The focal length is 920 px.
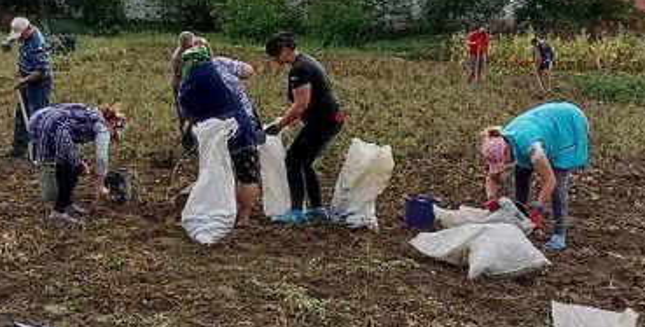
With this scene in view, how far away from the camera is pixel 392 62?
24465 millimetres

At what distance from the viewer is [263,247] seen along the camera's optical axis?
19.8 feet

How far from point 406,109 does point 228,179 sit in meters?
7.25

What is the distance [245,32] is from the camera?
33871mm

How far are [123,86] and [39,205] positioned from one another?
8.17 m

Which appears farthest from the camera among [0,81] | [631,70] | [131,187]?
[631,70]

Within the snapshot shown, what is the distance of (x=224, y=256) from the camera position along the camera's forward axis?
19.0 feet

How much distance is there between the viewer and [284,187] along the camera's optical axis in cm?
667

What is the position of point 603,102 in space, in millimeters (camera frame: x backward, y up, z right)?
(-16391, 1052, 4773)

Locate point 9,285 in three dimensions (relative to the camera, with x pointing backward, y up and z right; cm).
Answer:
(-497, -69, -174)

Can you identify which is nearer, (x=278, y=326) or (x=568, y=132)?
(x=278, y=326)

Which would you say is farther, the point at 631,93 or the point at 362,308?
the point at 631,93

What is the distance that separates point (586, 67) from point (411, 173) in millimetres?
16559

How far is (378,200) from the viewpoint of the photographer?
7.60 meters

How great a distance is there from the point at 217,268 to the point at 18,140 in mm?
4113

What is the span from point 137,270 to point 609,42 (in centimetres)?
2123

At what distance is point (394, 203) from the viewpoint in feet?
24.6

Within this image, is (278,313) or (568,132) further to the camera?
(568,132)

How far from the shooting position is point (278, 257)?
581 centimetres

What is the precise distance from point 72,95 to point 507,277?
31.5 feet

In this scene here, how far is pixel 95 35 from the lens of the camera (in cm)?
3483

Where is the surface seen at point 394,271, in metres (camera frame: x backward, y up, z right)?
(-5.58, -0.65, 0.42)

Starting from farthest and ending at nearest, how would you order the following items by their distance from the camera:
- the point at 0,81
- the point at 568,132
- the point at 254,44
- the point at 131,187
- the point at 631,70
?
the point at 254,44, the point at 631,70, the point at 0,81, the point at 131,187, the point at 568,132
